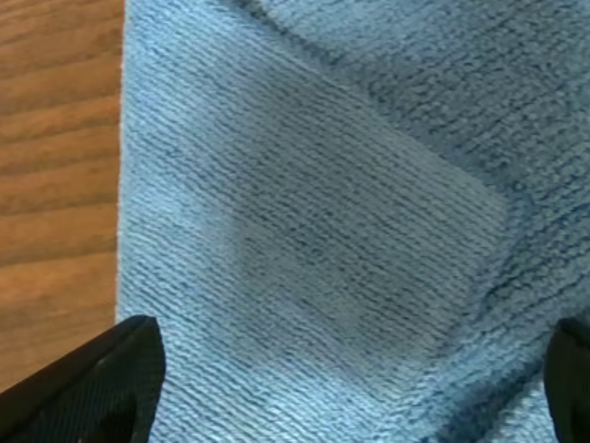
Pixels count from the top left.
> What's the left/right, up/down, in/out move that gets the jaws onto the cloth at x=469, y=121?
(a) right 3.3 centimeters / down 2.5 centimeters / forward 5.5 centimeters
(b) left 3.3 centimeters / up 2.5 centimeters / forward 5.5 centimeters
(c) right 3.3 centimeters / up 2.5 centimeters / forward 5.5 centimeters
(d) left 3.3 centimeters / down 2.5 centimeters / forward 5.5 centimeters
c
